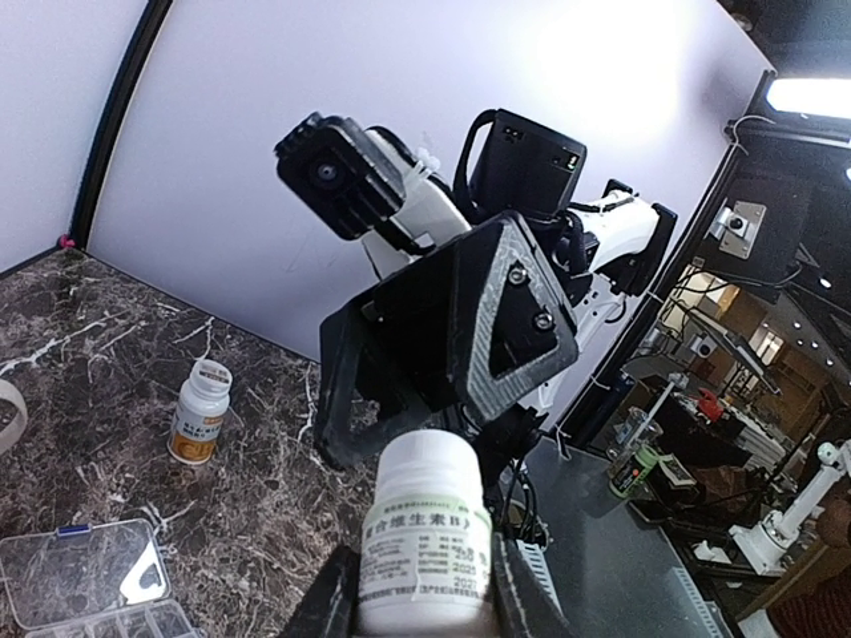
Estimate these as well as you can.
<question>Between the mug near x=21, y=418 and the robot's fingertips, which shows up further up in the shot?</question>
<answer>The mug near x=21, y=418 is further up in the shot.</answer>
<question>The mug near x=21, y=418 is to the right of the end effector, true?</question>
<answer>no</answer>
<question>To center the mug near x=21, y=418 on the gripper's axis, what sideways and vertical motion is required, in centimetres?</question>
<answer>The in-plane displacement from the gripper axis to the mug near x=21, y=418 amounts to 28.3 cm to the left and 7.2 cm down.</answer>
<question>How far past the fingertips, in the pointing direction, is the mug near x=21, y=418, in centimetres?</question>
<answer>The gripper's remaining advance to be level with the mug near x=21, y=418 is 12.4 cm.</answer>
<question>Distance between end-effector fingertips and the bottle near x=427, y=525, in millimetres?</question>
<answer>The straight-line distance between the gripper tips and the bottle near x=427, y=525 is 19 mm.</answer>
